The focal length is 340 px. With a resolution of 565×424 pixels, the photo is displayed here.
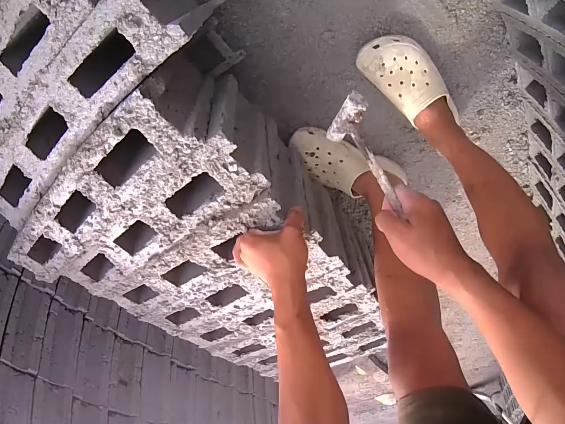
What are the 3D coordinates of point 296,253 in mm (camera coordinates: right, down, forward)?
(16, 48, 393)

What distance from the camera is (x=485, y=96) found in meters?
0.575

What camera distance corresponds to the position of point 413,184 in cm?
74.2

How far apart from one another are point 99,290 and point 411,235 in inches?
20.34

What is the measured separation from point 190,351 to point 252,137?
764mm

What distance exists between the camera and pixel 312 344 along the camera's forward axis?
0.358 meters

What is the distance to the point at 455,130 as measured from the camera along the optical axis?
0.523 meters

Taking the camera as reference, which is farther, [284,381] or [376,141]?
[376,141]

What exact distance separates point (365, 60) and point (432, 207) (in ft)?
1.003

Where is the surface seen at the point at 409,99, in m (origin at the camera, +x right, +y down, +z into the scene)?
(0.211, -0.197, 0.526)

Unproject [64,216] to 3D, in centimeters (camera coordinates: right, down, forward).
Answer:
(-29.9, -0.3, 39.1)

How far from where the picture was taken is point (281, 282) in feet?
1.242

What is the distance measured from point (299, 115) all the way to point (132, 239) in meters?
0.370

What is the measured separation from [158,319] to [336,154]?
46.8cm

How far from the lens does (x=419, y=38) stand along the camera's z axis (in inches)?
20.20

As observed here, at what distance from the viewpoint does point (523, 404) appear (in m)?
0.204

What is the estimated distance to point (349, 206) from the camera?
75.7cm

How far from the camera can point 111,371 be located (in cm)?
68.7

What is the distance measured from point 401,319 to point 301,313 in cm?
16.3
